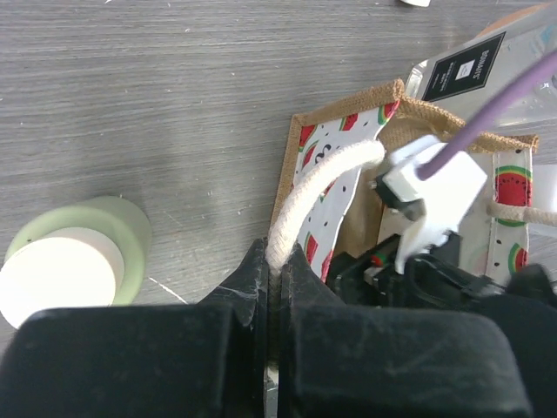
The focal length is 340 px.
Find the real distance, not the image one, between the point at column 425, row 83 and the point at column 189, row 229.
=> 277 millimetres
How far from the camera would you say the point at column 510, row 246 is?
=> 244 millimetres
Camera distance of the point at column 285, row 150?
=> 340 millimetres
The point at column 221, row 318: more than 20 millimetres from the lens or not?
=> Yes
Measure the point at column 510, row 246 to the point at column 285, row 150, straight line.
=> 207 millimetres
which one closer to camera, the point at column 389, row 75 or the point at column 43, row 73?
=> The point at column 43, row 73
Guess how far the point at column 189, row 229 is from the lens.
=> 318 millimetres
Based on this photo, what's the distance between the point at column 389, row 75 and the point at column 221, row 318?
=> 392 millimetres
